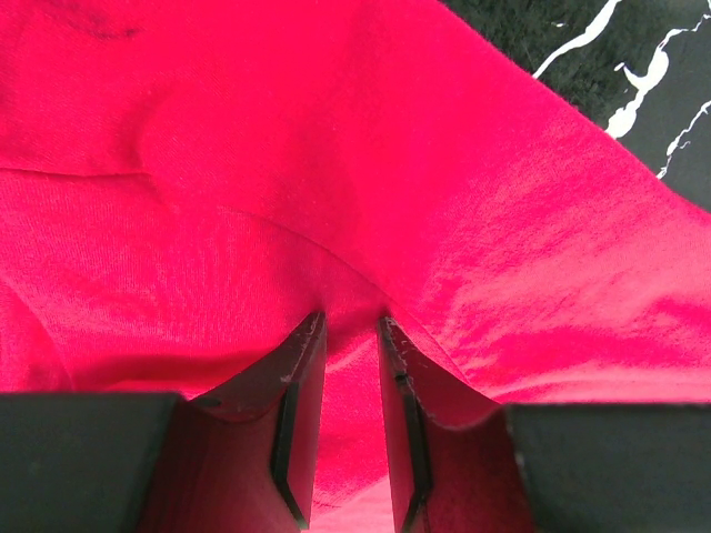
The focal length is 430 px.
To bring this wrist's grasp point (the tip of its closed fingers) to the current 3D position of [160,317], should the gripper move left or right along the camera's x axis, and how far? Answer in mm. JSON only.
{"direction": "left", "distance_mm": 59}

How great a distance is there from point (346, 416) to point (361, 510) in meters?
0.051

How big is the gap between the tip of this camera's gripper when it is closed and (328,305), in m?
0.012

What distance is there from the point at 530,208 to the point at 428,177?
0.037 metres

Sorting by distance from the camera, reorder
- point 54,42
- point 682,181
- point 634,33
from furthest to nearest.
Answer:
point 682,181, point 634,33, point 54,42

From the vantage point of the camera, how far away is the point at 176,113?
0.109 meters

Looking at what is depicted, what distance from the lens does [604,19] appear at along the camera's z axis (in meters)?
0.115

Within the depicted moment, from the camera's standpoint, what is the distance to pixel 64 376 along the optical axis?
14.1 cm

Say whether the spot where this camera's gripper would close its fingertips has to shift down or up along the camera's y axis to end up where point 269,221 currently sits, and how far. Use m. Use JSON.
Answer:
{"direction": "up", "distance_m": 0.034}

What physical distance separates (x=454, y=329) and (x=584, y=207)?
0.060 metres

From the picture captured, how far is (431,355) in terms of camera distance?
16.0 cm

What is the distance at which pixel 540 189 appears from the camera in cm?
13.5

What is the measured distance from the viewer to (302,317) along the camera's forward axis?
0.471 ft

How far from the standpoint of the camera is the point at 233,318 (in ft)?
0.458

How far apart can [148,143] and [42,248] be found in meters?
0.043

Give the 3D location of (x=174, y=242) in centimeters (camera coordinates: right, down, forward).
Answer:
(-5.3, -0.8, 12.5)

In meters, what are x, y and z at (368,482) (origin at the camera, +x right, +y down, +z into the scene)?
(0.004, 0.086, 0.174)

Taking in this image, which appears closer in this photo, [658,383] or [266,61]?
[266,61]

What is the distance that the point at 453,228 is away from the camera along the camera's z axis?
0.137 metres

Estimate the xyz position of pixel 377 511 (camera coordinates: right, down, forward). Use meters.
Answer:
(0.009, 0.105, 0.188)

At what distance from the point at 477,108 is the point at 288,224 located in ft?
0.206

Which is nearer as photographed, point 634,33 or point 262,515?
point 262,515

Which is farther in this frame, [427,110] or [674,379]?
[674,379]

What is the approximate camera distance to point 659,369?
176 mm

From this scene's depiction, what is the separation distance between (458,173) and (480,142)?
11 millimetres

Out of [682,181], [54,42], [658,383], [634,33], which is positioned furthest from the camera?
[658,383]

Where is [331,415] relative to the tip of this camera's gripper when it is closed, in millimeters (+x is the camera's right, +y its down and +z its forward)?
(-8, 37, 17)
